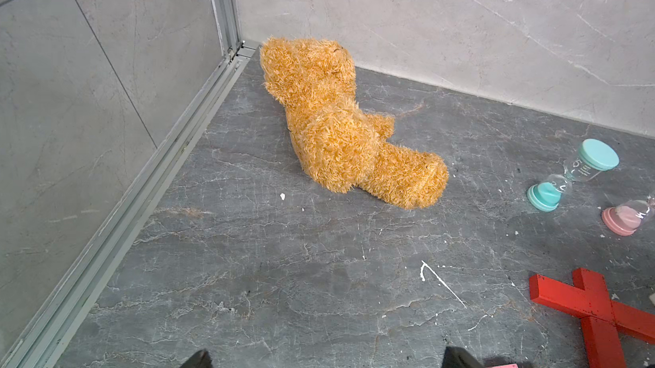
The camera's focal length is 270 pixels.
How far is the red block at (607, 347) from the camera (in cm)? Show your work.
Physical span: about 3.7 cm
Edges: (586, 352), (620, 345)
Apparent span = sqrt((620 - 586)^2 + (352 - 345)^2) = 35 px
Depth = focal length * physical span / apparent span = 270 * 3.7 / 35 = 28.5 cm
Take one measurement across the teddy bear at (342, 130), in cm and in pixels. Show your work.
Physical span: about 24.0 cm
Edges: (265, 42), (411, 208)
Apparent span = sqrt((411 - 265)^2 + (208 - 42)^2) = 221 px
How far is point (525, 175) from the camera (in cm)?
42.8
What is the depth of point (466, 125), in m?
0.471
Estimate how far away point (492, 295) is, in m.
0.322
